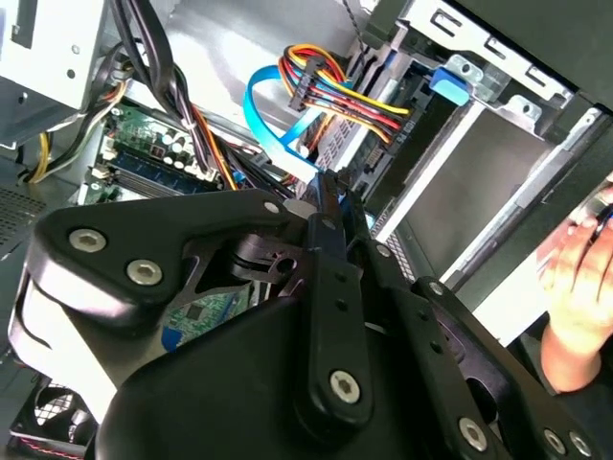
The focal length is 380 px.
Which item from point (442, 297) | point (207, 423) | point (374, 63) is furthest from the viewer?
point (374, 63)

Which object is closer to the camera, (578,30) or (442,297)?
(442,297)

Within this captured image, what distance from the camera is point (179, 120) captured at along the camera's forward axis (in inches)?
9.97

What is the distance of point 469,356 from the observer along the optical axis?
10.3 centimetres

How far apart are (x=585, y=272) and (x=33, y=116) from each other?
18.22 inches

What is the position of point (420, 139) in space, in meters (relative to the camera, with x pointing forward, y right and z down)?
(0.180, 0.055, -0.042)

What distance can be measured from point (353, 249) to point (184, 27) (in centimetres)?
24.7

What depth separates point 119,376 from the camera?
0.063m

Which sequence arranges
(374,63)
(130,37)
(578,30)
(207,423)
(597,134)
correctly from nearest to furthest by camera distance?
1. (207,423)
2. (578,30)
3. (597,134)
4. (130,37)
5. (374,63)

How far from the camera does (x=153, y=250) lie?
2.97 inches

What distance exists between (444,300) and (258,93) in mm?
253

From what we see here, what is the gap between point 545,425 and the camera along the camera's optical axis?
0.081 m

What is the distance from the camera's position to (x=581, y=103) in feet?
0.515

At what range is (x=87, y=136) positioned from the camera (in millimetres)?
305

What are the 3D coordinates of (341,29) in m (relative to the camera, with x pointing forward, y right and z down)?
(0.289, 0.028, -0.153)

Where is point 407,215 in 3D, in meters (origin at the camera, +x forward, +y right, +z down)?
(0.316, 0.085, -0.011)

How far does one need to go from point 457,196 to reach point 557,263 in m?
0.222

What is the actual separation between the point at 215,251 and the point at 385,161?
0.374ft

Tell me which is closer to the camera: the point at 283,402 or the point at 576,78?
the point at 283,402

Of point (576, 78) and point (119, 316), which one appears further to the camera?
point (576, 78)

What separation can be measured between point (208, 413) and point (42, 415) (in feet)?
1.127

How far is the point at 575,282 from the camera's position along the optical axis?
1.253ft

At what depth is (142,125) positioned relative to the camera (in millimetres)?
307
